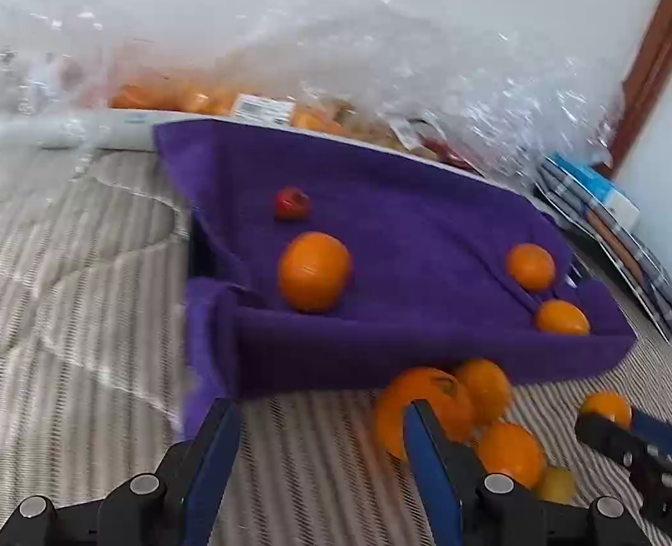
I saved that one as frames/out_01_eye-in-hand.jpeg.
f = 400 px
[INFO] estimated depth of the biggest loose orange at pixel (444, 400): 5.8 inches
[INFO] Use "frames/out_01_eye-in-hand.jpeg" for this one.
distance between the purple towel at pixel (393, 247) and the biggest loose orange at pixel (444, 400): 5.8 inches
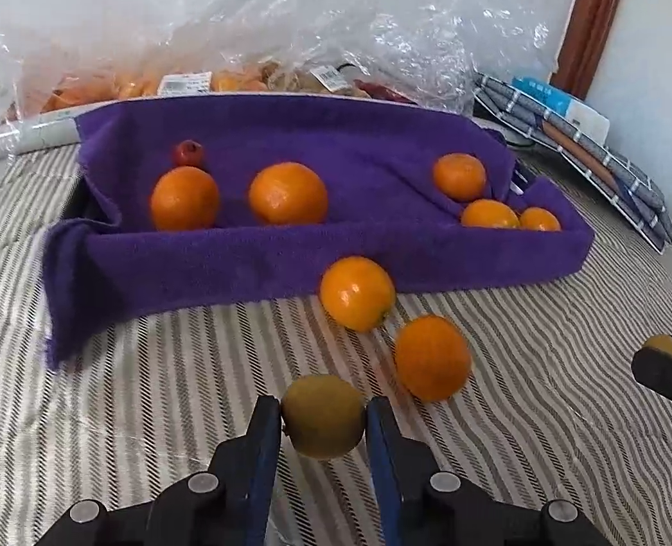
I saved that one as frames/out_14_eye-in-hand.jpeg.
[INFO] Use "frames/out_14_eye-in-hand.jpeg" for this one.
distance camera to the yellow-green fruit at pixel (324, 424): 4.3 inches
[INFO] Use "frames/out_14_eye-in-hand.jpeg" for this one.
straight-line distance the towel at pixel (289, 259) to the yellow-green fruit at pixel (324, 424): 3.3 inches
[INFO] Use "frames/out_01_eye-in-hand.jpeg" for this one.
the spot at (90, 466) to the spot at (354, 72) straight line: 17.0 inches
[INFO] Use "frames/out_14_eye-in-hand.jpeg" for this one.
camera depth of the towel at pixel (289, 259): 6.9 inches
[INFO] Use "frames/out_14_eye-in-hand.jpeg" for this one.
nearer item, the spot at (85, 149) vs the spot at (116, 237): the spot at (116, 237)
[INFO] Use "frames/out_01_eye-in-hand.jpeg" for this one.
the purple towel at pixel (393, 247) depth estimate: 10.9 inches
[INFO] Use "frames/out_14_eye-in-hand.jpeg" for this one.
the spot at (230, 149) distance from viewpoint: 11.5 inches
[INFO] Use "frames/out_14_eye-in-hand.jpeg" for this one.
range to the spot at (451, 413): 6.2 inches
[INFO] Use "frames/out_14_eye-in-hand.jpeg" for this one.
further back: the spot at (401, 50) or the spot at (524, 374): the spot at (401, 50)
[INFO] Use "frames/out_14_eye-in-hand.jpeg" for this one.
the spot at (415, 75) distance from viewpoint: 15.5 inches
